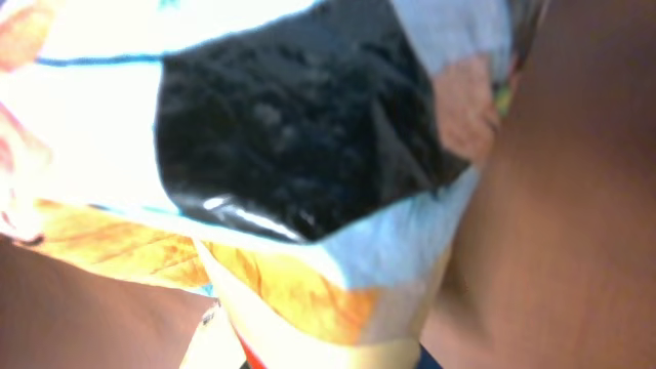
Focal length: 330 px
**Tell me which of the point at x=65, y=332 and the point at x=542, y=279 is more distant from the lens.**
The point at x=65, y=332

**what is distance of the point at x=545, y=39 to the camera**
About 19.0 centimetres

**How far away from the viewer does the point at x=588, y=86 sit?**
About 18.5 centimetres

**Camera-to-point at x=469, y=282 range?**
About 19.7 centimetres

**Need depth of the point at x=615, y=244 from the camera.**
About 18.0 centimetres

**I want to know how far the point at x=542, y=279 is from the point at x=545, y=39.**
About 13.8 centimetres

